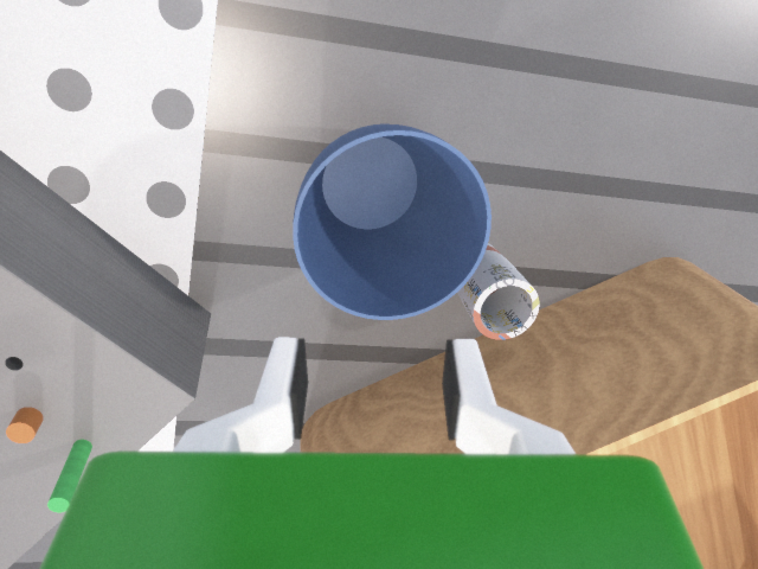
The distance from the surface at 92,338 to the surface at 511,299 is 191 millimeters.
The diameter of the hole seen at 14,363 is 6 millimeters.
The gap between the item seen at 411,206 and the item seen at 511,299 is 19 millimeters.
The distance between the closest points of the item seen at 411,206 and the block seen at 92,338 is 68 millimeters.
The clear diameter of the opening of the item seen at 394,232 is 76 millimeters.
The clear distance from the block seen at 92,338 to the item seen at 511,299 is 126 millimeters.
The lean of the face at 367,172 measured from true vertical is 90°.
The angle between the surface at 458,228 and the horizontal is 80°.
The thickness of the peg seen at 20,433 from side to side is 10 millimeters.
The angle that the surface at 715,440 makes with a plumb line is 90°.
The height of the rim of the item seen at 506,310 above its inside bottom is 47 millimeters.
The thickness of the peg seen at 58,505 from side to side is 7 millimeters.
